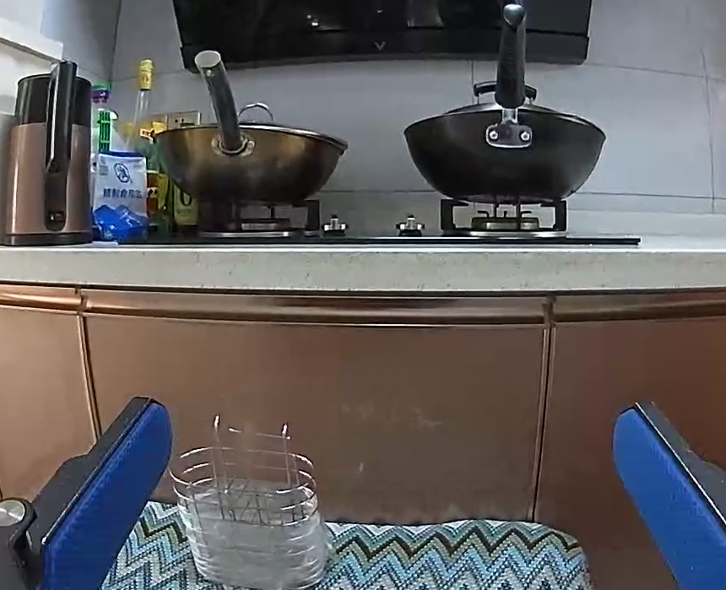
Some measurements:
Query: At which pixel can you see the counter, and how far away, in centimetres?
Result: (381, 263), 54.8 cm
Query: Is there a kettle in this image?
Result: yep
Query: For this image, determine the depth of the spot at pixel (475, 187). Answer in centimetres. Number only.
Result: 76.1
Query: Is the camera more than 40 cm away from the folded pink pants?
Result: not in the image
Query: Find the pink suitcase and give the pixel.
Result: not found
